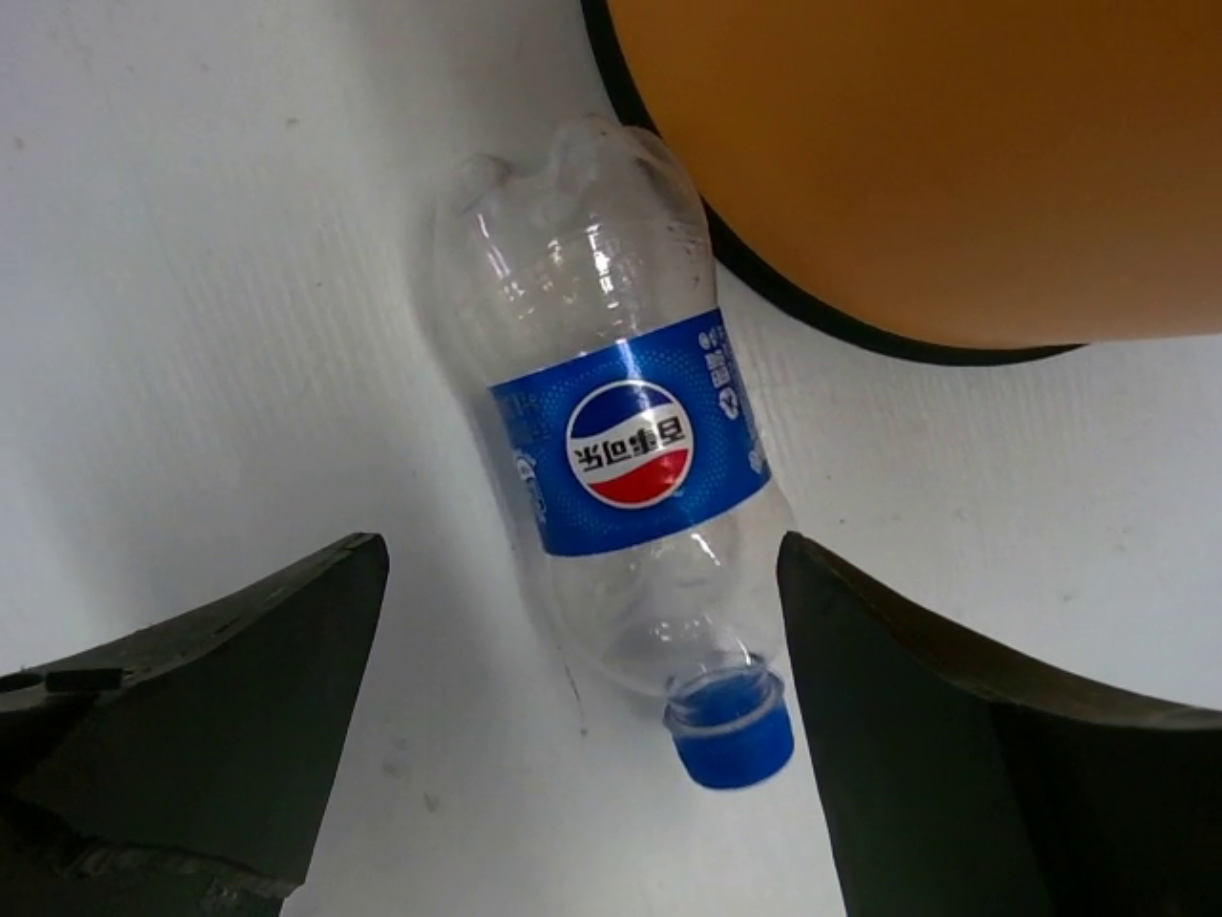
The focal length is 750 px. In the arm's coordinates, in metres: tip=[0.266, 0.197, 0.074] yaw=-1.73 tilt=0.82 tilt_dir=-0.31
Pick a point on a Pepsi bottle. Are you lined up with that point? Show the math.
Pepsi bottle: pixel (621, 459)
Where the gripper would land, going straight down: (569, 535)
Gap right in the image: about 0.010 m
Gap up in the image: about 0.018 m
Image right, in the arm's axes = (cos(yaw), sin(yaw)) = (cos(-1.73), sin(-1.73)) = (-0.159, -0.987)
Image up, in the arm's axes = (-sin(yaw), cos(yaw)) = (0.987, -0.159)
Move = gap right * image right + gap up * image up = 0.010 * (-0.159, -0.987) + 0.018 * (0.987, -0.159) = (0.016, -0.013) m
Target = tip + move = (0.266, 0.197) + (0.016, -0.013) = (0.282, 0.184) m
Length of the move = sqrt(0.016^2 + (-0.013)^2) = 0.021 m
Lined up (within 0.02 m)? 0.021 >= 0.02, so no
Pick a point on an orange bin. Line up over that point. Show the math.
Orange bin: pixel (919, 172)
Where the gripper would land, going straight down: (569, 535)
Gap right in the image: about 0.054 m
Gap up in the image: about 0.068 m
Image right, in the arm's axes = (cos(yaw), sin(yaw)) = (cos(-1.73), sin(-1.73)) = (-0.159, -0.987)
Image up, in the arm's axes = (-sin(yaw), cos(yaw)) = (0.987, -0.159)
Move = gap right * image right + gap up * image up = 0.054 * (-0.159, -0.987) + 0.068 * (0.987, -0.159) = (0.059, -0.064) m
Target = tip + move = (0.266, 0.197) + (0.059, -0.064) = (0.325, 0.133) m
Length of the move = sqrt(0.059^2 + (-0.064)^2) = 0.087 m
Lined up before the move (within 0.02 m)? 0.087 >= 0.02, so no
